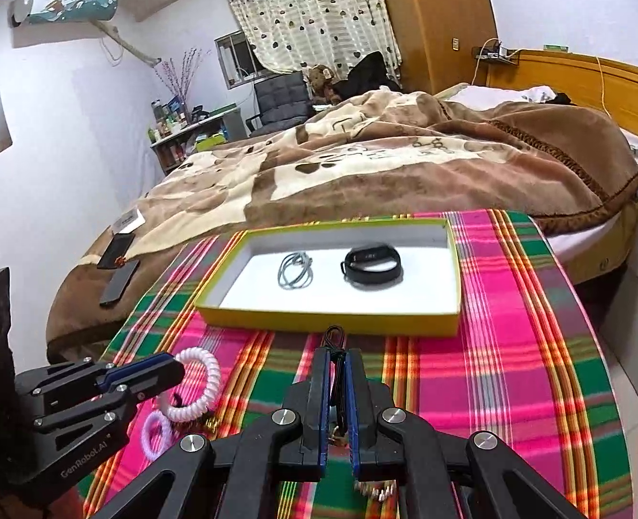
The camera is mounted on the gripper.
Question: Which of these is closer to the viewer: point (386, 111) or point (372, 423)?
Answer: point (372, 423)

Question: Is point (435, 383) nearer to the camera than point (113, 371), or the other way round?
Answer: point (113, 371)

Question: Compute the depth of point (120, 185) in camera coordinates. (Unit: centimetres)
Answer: 176.8

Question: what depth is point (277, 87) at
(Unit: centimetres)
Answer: 222.4

